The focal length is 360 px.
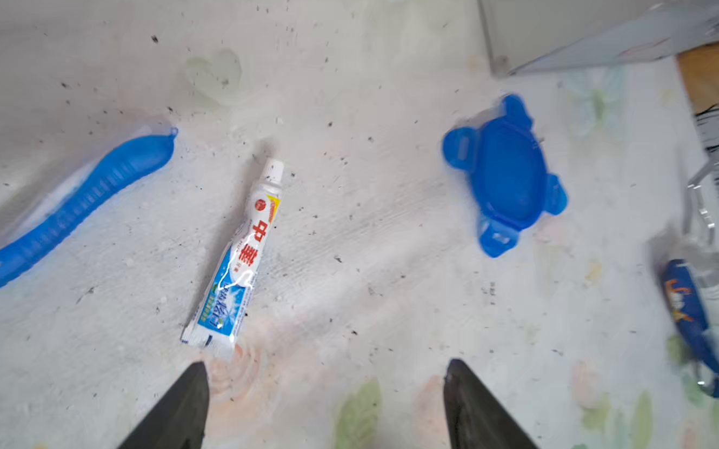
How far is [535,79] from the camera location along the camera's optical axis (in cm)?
33.0

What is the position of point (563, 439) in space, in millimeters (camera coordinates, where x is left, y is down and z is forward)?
(-165, 162, 335)

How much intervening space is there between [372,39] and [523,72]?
0.15 metres

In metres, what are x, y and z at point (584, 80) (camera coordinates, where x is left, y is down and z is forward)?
(-0.219, -0.134, 0.362)

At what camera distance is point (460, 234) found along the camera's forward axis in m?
0.29

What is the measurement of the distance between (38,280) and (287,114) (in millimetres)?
153

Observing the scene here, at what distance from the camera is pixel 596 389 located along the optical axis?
356mm

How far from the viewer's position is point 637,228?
0.39 metres

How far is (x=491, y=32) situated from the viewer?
0.30m

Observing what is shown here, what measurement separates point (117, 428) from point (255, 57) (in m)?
0.20

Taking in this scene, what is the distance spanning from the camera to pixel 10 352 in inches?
6.44

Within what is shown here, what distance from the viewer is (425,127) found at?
273mm

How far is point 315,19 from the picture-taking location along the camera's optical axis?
0.23 m

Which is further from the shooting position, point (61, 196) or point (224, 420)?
point (224, 420)

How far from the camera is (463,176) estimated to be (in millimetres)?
290

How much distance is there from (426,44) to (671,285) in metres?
0.33

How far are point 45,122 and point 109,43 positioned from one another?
5.1 centimetres

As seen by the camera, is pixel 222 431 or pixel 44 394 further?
pixel 222 431

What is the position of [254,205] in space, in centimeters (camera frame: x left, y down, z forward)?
(6.0, -1.1, 20.0)

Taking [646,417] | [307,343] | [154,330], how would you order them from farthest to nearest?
[646,417]
[307,343]
[154,330]

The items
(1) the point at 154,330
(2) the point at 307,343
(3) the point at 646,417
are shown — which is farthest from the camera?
(3) the point at 646,417

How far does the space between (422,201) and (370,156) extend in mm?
52
